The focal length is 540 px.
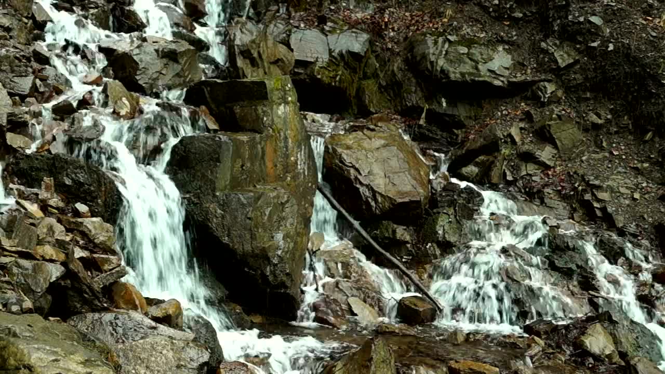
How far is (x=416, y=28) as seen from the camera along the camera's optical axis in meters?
14.7

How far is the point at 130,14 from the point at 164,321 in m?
8.76

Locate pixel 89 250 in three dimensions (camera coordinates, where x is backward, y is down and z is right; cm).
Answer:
(-570, 67, -259)

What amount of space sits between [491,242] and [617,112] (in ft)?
17.9

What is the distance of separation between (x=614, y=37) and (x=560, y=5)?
168 cm

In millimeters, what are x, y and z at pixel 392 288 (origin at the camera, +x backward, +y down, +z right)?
(-9234, 1742, 1034)

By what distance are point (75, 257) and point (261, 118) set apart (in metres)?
3.87

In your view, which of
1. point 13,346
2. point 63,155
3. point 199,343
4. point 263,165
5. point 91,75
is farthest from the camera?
point 91,75

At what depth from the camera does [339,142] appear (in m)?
10.7

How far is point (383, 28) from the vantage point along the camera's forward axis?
1474 cm

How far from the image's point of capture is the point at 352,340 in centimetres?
710

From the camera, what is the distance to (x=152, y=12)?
499 inches

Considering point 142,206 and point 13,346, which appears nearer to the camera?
point 13,346

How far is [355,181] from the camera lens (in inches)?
401

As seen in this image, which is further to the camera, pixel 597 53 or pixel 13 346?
pixel 597 53

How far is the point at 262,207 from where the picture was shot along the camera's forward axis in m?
7.50

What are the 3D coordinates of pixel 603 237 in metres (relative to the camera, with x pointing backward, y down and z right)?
(-10.50, 0.99, 5.32)

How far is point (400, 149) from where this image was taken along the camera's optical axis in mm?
10930

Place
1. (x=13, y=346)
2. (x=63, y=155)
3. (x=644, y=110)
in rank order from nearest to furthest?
(x=13, y=346)
(x=63, y=155)
(x=644, y=110)

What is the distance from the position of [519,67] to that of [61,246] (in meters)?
12.1

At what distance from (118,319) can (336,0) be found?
12480mm

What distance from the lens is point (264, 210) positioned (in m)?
7.51

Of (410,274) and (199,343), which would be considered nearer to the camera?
(199,343)
